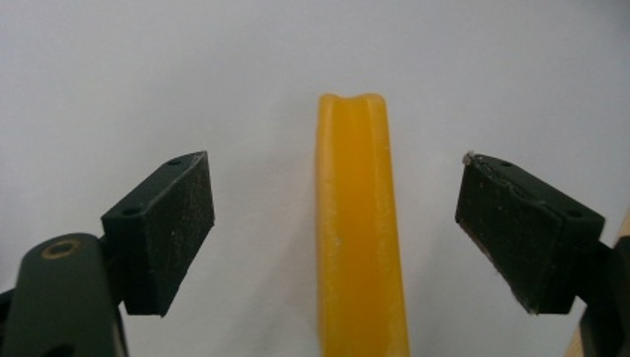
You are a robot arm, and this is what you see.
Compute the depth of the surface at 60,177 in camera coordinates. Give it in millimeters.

Approx. 193 millimeters.

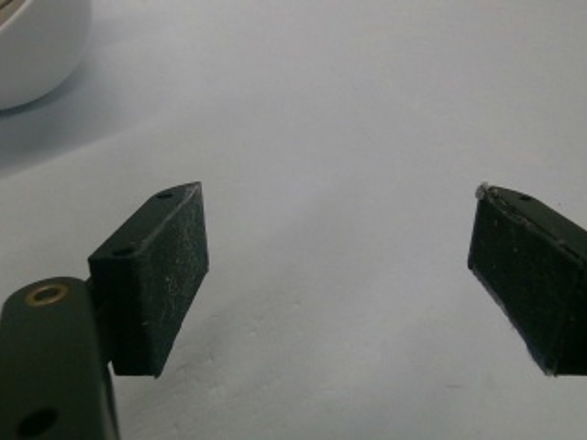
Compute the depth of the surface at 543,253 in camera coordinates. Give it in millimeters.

Approx. 78 millimeters.

